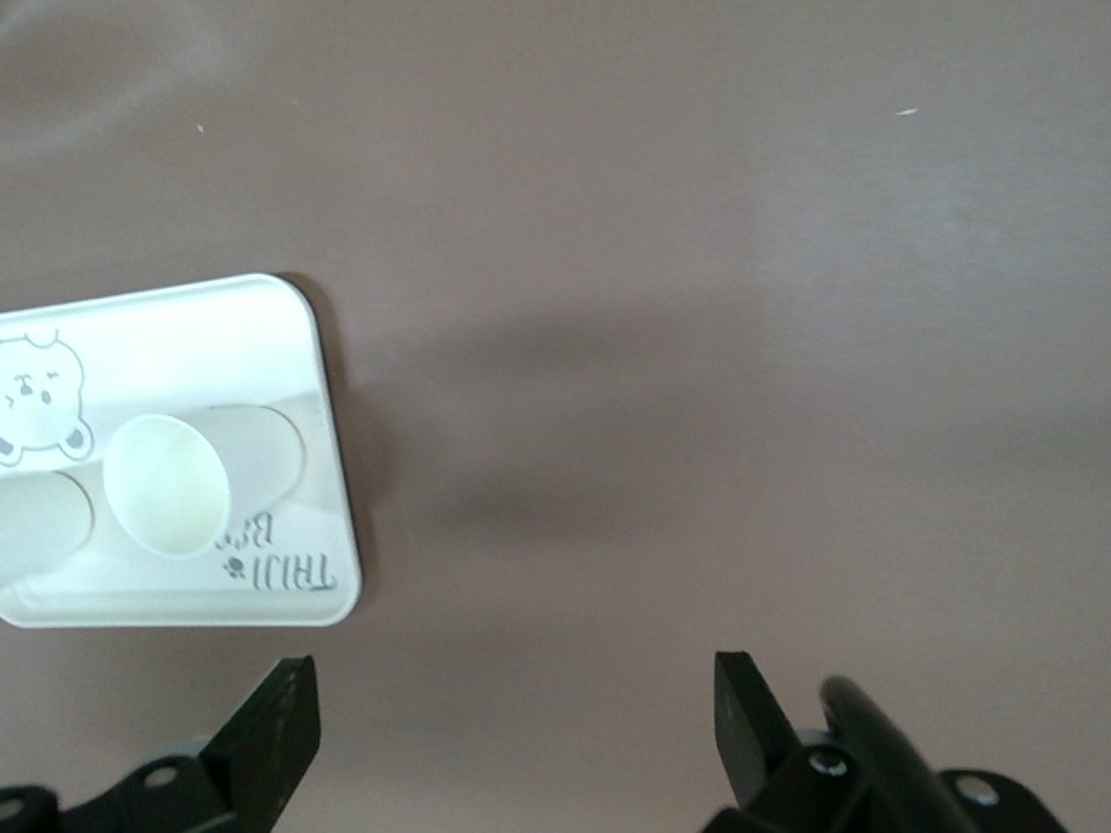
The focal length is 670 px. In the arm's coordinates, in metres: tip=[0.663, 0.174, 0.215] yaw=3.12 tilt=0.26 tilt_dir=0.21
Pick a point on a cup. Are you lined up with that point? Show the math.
Cup: pixel (202, 469)
Where the gripper would land: (635, 461)
Error right in the image ≈ -0.221 m
Error up in the image ≈ -0.001 m
Image right, in the arm's axes = (cos(yaw), sin(yaw)) = (cos(3.12), sin(3.12)) = (-1.000, 0.022)
Image up, in the arm's axes = (-sin(yaw), cos(yaw)) = (-0.022, -1.000)
Move = error right × image right + error up × image up = -0.221 × (-1.000, 0.022) + (-0.001) × (-0.022, -1.000) = (0.221, -0.004) m
New position = tip + move = (0.663, 0.174) + (0.221, -0.004) = (0.884, 0.170) m
Distance to move = √(0.221² + (-0.004)²) = 0.221 m
Lined up (within 0.02 m)? 0.221 ≥ 0.02, so no
